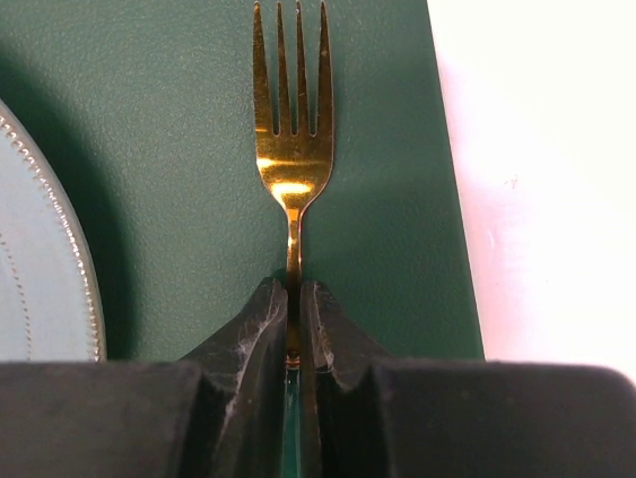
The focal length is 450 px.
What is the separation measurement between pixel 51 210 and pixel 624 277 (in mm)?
190

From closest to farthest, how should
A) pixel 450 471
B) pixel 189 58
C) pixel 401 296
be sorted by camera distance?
1. pixel 450 471
2. pixel 189 58
3. pixel 401 296

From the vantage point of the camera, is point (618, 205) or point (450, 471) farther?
point (618, 205)

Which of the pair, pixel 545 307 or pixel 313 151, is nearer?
pixel 313 151

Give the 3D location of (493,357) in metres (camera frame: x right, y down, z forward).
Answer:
(0.064, 0.044, 0.165)

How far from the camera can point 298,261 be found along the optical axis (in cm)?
14.5

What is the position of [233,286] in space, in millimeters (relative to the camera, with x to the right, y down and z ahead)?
(-30, 17, 155)

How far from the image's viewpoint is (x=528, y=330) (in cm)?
16.2

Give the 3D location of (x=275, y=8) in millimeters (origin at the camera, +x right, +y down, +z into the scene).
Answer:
(-13, -70, 133)

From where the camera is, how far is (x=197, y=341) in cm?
16.0

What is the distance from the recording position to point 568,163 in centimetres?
14.8

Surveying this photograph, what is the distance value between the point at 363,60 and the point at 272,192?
50mm

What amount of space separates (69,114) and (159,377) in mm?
137

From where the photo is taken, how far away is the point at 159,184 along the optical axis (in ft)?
0.48

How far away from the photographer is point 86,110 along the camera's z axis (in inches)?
5.49

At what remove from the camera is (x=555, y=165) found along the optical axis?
148 mm

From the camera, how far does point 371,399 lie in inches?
1.30

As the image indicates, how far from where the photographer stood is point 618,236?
155 mm

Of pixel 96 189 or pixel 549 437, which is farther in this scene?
pixel 96 189

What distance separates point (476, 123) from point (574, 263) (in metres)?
0.06

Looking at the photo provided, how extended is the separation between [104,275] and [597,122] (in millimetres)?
173

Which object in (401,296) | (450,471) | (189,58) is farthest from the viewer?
(401,296)

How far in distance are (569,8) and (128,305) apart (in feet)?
0.57
